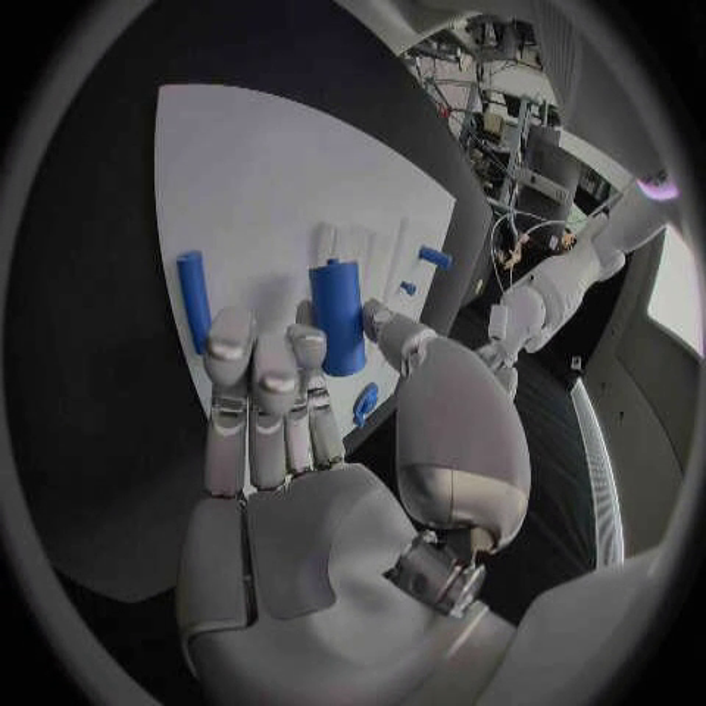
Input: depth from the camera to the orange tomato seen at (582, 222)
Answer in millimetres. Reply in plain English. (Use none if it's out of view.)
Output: none
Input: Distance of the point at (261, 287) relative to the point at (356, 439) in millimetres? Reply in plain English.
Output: 424 millimeters
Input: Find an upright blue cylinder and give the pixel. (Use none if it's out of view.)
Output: (337, 315)
